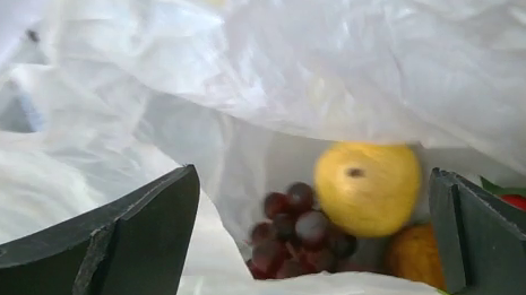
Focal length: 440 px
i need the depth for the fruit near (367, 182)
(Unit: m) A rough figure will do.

approx. 0.26 meters

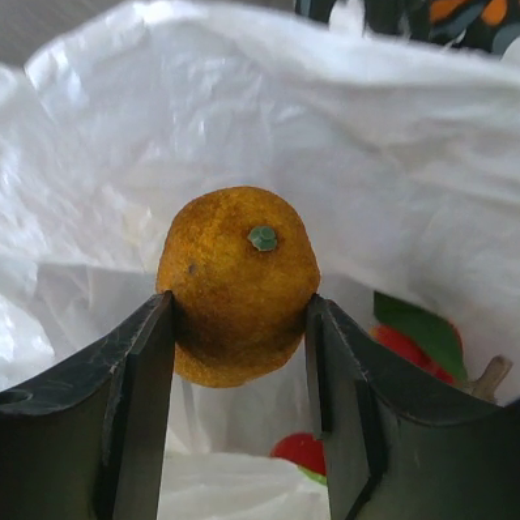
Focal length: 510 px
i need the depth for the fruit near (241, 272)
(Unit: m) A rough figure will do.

approx. 0.13 meters

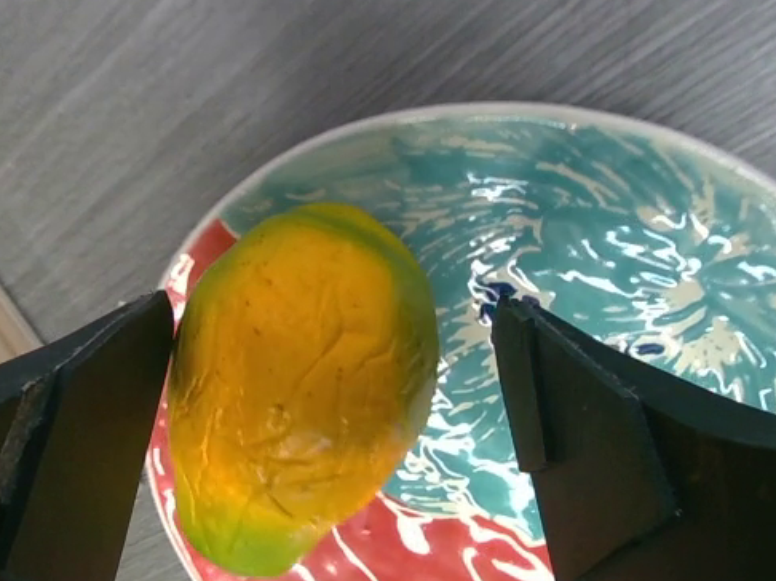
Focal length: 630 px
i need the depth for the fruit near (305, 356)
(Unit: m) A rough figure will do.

approx. 0.12 meters

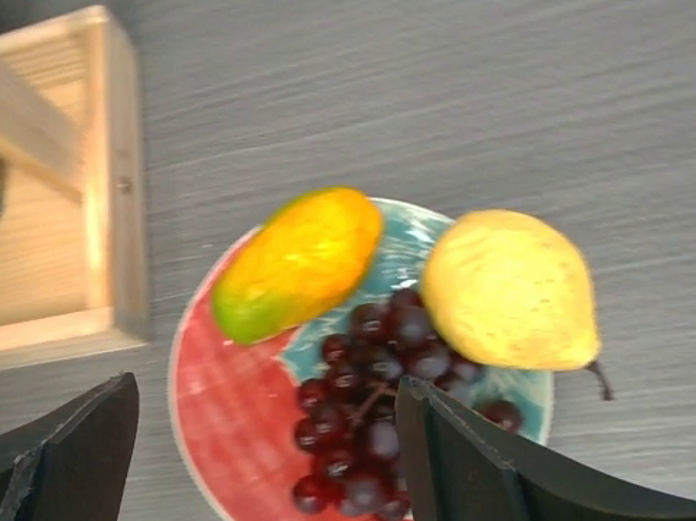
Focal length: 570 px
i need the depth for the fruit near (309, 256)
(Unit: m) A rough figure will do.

approx. 0.29 meters

